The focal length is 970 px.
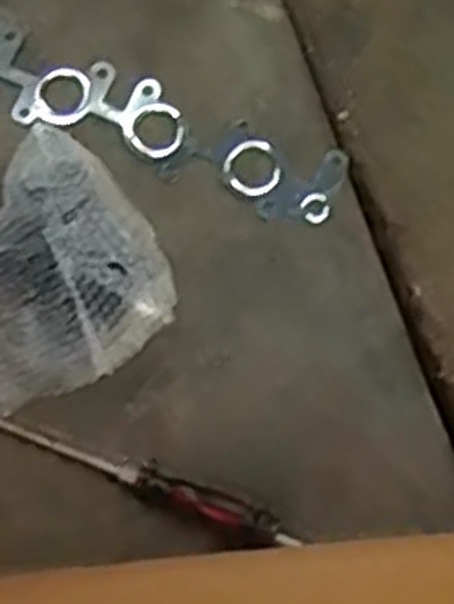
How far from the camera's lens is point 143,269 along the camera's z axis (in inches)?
24.65

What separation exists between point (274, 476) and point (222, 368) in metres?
0.081

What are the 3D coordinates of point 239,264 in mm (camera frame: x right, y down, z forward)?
(8, -27, 681)

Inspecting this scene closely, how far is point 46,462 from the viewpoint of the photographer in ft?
2.161

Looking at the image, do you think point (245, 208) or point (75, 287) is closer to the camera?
point (75, 287)

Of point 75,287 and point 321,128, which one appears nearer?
point 75,287

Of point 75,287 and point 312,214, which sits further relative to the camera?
point 312,214

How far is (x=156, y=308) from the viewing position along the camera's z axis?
24.82 inches

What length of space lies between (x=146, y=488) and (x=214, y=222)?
0.611ft

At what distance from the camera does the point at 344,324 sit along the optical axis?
65.9 cm

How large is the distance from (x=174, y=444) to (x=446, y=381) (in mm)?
197

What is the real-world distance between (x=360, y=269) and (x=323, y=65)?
0.168 metres

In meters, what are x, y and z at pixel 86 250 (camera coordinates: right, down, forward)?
(-0.088, -0.033, 0.610)

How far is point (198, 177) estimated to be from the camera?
69.4 centimetres

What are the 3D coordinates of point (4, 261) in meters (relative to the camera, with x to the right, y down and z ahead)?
(-0.146, -0.027, 0.636)

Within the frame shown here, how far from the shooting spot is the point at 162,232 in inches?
26.96

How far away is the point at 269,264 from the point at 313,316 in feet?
0.161

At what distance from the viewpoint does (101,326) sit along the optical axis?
626mm

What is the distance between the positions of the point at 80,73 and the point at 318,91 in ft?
0.591

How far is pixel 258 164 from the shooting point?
0.706 m

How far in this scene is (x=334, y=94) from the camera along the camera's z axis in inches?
28.50
